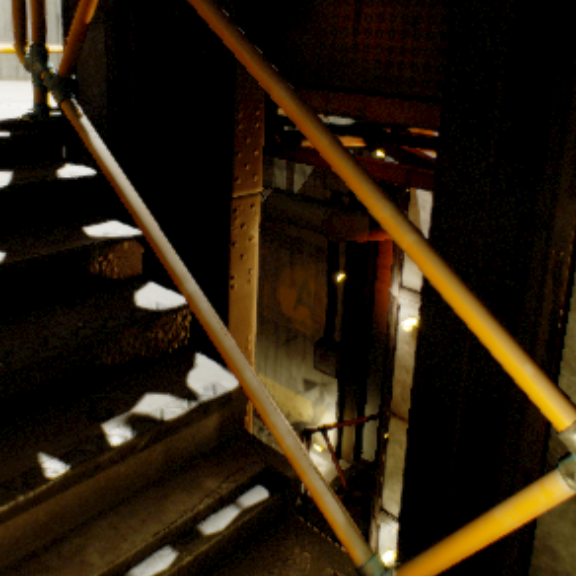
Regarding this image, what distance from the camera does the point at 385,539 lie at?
28.7 ft

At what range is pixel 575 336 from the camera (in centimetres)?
209

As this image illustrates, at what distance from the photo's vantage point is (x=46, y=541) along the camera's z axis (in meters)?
2.29

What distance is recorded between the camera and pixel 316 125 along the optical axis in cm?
202

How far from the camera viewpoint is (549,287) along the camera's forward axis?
2.04 m

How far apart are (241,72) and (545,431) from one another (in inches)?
88.2

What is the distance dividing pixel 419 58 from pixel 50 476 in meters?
2.31

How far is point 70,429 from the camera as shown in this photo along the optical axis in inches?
96.8

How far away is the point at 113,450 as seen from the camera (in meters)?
2.37

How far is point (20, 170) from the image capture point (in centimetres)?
320

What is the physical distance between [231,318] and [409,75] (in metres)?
1.75

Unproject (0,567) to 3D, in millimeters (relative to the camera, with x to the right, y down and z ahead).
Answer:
(-918, 861, 2183)

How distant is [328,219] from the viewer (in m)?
10.3

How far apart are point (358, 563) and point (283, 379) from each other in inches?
431

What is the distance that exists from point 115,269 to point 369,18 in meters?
1.76

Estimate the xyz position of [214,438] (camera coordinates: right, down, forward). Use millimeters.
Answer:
(-313, 602, 2796)

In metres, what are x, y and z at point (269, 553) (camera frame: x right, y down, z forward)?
(-0.07, 0.98, 2.64)
